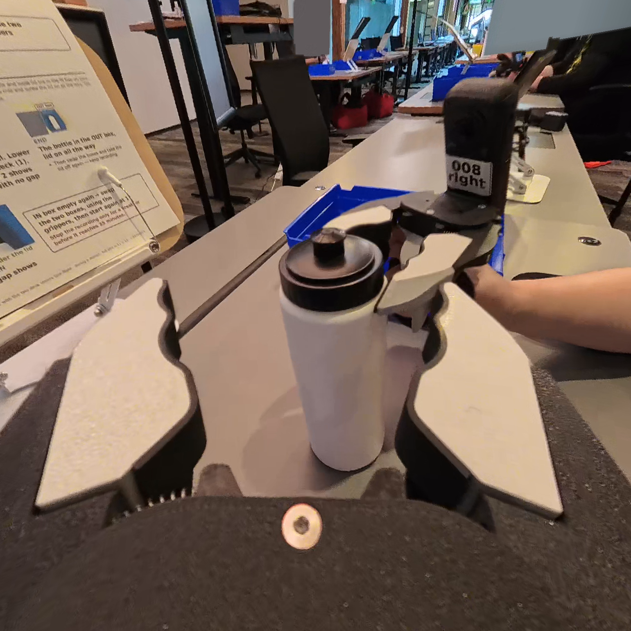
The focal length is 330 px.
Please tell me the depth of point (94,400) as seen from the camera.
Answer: 7.2 centimetres or so.
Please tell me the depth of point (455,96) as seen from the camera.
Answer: 21.8 centimetres or so.
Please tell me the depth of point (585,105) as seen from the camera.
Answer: 163.1 centimetres or so.
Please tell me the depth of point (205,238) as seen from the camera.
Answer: 67.2 centimetres or so.
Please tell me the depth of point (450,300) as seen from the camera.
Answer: 11.1 centimetres or so.
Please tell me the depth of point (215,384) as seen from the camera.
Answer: 38.9 centimetres or so.
